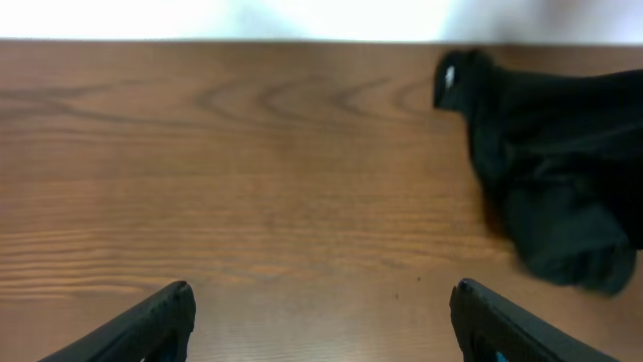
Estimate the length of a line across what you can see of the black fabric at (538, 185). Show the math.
Physical size ≈ 28.4 cm
Edge pixels: (538, 73), (538, 276)
Apparent size = 276 − 73 = 203 px
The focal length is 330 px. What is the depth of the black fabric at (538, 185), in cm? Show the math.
Distance = focal length × physical size / apparent size = 330 × 28.4 / 203 = 46.2 cm
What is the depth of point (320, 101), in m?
0.49
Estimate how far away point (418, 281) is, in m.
0.44
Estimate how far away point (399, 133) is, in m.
0.49
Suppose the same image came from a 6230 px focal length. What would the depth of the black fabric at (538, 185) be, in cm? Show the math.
Distance = focal length × physical size / apparent size = 6230 × 28.4 / 203 = 871.6 cm
